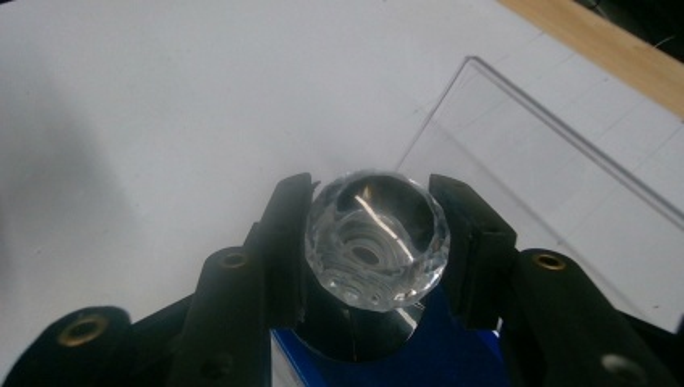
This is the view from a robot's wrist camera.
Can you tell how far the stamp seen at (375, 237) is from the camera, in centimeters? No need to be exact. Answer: About 8 cm.
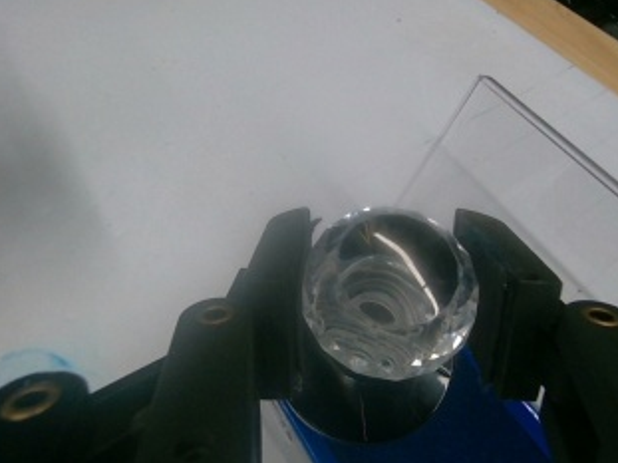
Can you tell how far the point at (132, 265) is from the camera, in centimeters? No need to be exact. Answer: About 21 cm.
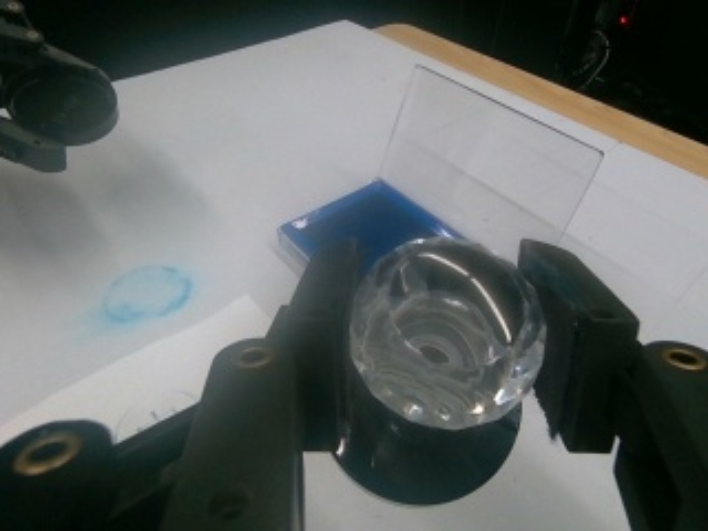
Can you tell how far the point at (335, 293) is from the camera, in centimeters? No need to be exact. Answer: About 8 cm.
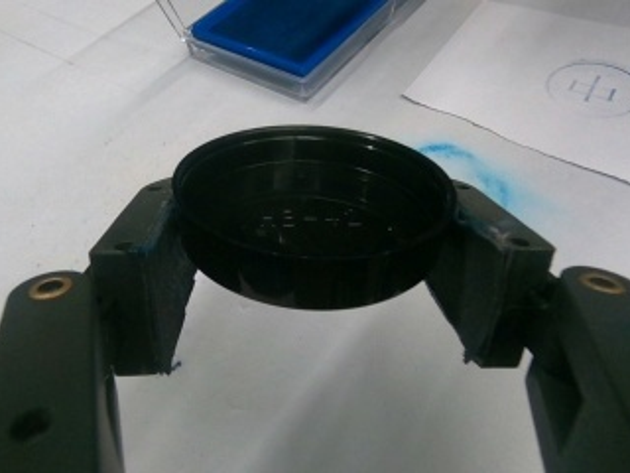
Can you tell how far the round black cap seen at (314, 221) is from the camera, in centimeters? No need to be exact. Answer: About 9 cm.
